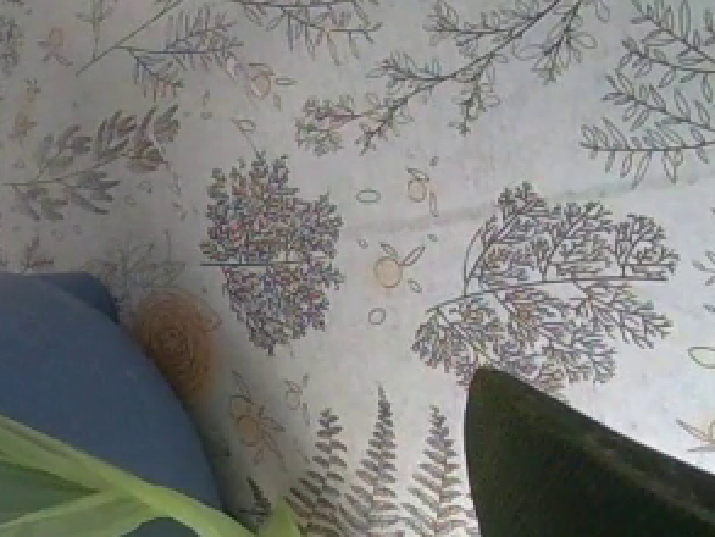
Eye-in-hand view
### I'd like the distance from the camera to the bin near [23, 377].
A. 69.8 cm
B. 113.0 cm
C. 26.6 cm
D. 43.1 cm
C. 26.6 cm

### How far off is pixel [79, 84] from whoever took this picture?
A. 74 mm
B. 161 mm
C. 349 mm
C. 349 mm

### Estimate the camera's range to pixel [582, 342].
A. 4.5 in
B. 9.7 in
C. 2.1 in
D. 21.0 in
B. 9.7 in

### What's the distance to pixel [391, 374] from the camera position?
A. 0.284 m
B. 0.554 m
A. 0.284 m

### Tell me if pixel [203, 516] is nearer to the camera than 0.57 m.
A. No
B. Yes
B. Yes

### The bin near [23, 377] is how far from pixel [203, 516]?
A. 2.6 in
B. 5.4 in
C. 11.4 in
A. 2.6 in

